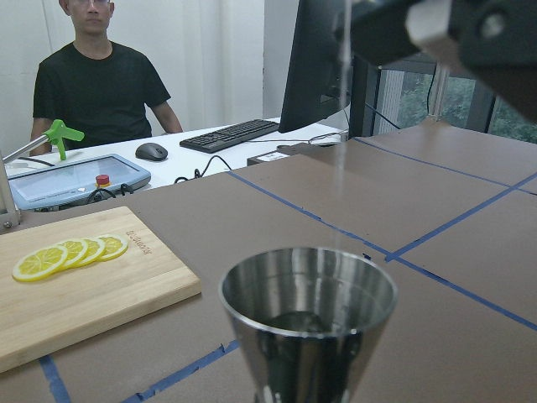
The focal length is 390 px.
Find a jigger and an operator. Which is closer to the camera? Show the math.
Jigger: at (307, 323), depth: about 14.6 cm
Operator: at (96, 80), depth: about 160.2 cm
Compare the depths: 14.6 < 160.2
Closer to the camera: jigger
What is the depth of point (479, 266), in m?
0.50
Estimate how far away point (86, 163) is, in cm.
104.1
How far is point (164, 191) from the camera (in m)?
0.69
